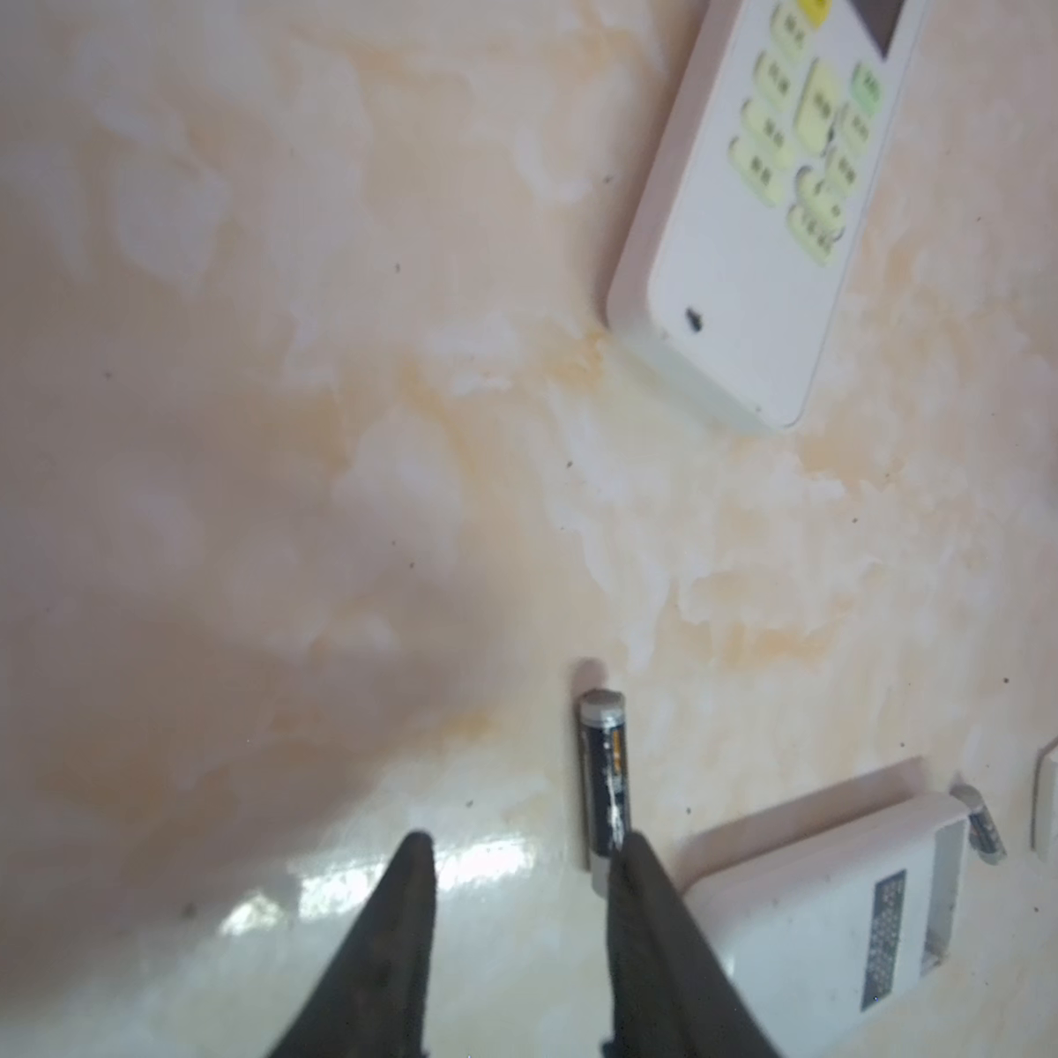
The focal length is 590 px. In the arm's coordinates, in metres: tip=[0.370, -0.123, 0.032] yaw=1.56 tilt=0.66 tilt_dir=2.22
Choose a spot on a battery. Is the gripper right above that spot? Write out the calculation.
Battery: at (599, 703)
Spot straight below the gripper: (446, 797)
Gap right in the image ≈ 0.033 m
Gap up in the image ≈ 0.013 m
Image right, in the arm's axes = (cos(yaw), sin(yaw)) = (cos(1.56), sin(1.56)) = (0.011, 1.000)
Image up, in the arm's axes = (-sin(yaw), cos(yaw)) = (-1.000, 0.011)
Move = gap right × image right + gap up × image up = 0.033 × (0.011, 1.000) + 0.013 × (-1.000, 0.011) = (-0.013, 0.033) m
Goal = tip + move = (0.370, -0.123) + (-0.013, 0.033) = (0.357, -0.090) m
Distance to move = √((-0.013)² + 0.033²) = 0.035 m
Lined up (within 0.02 m)? 0.035 ≥ 0.02, so no
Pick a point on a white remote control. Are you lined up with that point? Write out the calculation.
White remote control: at (746, 229)
Spot straight below the gripper: (446, 797)
Gap right in the image ≈ 0.058 m
Gap up in the image ≈ 0.105 m
Image right, in the arm's axes = (cos(yaw), sin(yaw)) = (cos(1.56), sin(1.56)) = (0.011, 1.000)
Image up, in the arm's axes = (-sin(yaw), cos(yaw)) = (-1.000, 0.011)
Move = gap right × image right + gap up × image up = 0.058 × (0.011, 1.000) + 0.105 × (-1.000, 0.011) = (-0.104, 0.059) m
Goal = tip + move = (0.370, -0.123) + (-0.104, 0.059) = (0.266, -0.064) m
Distance to move = √((-0.104)² + 0.059²) = 0.120 m
Lined up (within 0.02 m)? 0.120 ≥ 0.02, so no
